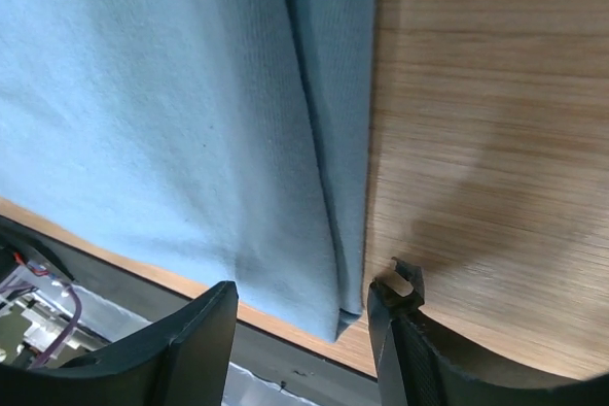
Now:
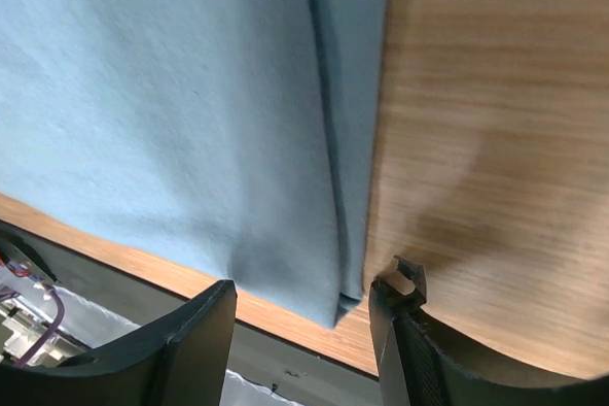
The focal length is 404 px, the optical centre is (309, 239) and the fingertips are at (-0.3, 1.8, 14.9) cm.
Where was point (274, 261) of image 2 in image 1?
[275, 281]
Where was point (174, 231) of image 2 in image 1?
[186, 252]
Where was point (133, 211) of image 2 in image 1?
[147, 234]
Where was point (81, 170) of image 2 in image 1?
[100, 199]
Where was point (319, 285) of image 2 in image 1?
[320, 307]
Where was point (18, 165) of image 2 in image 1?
[40, 189]
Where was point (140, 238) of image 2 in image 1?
[154, 256]
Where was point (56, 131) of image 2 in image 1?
[76, 168]
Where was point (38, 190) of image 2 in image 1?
[59, 211]
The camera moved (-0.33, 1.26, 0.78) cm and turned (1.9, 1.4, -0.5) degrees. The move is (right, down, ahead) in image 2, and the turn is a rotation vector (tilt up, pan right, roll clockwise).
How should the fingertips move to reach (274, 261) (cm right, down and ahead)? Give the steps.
Match in image 1: (275, 281)
Lens distortion: small
Without the rotation = (275, 281) rotated by (-1.9, -1.4, 0.5) degrees = (264, 294)
Parallax in y = 294 - 261 = 33 px
Pixels from centre = 294 - 239 = 55 px
Depth = (focal length · move down - pixels from centre · move ahead) / parallax = (404 · 1.26 - 55 · 0.78) / 33 = (509.04 - 42.9) / 33 = 466.14 / 33 = 14.1 cm
Right of the camera = (x - centre x) · depth / focal length = (274 - 309) · 14.1 / 404 = -1.2 cm
Down from the camera = (y - centre y) · depth / focal length = (261 - 239) · 14.1 / 404 = 0.8 cm
Offset = (right, down, depth) - fingertips = (-1.2, 0.8, 14.1) - (-0.3, 1.8, 14.9) = (-0.9, -1.0, -0.8) cm
Between the fingers? maybe
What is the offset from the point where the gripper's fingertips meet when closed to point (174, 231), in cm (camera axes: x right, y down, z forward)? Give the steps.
Match in image 1: (186, 252)
Lens distortion: small
Without the rotation = (186, 252) rotated by (-1.9, -1.4, 0.5) degrees = (175, 264)
Parallax in y = 264 - 231 = 33 px
Pixels from centre = 264 - 239 = 25 px
Depth = (focal length · move down - pixels from centre · move ahead) / parallax = (404 · 1.26 - 25 · 0.78) / 33 = (509.04 - 19.5) / 33 = 489.54 / 33 = 14.8 cm
Right of the camera = (x - centre x) · depth / focal length = (174 - 309) · 14.8 / 404 = -4.9 cm
Down from the camera = (y - centre y) · depth / focal length = (231 - 239) · 14.8 / 404 = -0.3 cm
Offset = (right, down, depth) - fingertips = (-4.9, -0.3, 14.8) - (-0.3, 1.8, 14.9) = (-4.6, -2.1, -0.1) cm
Between the fingers? no
